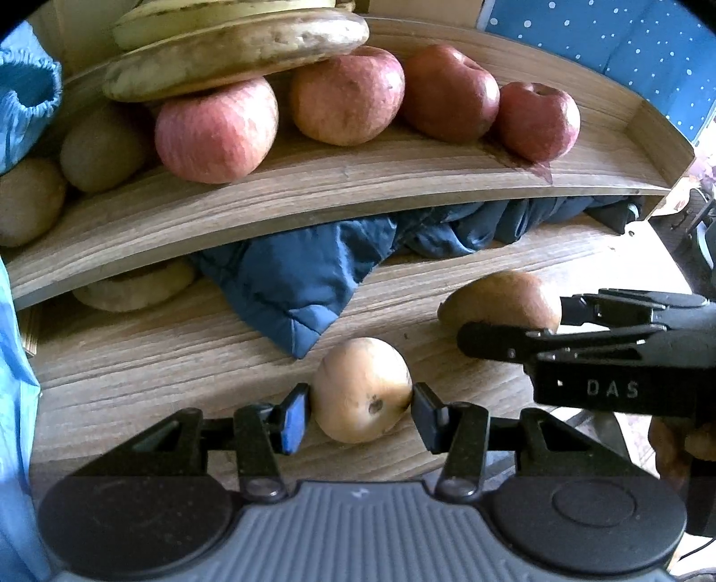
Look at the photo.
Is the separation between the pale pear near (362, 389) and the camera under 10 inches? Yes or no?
Yes.
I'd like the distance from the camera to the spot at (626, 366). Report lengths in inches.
About 3.0 inches.
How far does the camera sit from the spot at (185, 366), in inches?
About 6.8 inches.
